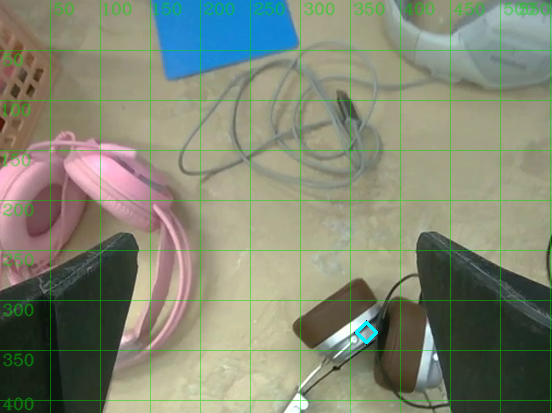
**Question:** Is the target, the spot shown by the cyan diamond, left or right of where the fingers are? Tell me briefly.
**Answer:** My answer: right.

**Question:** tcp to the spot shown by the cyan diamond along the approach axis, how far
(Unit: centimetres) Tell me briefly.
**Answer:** Approximately 6.7 cm.

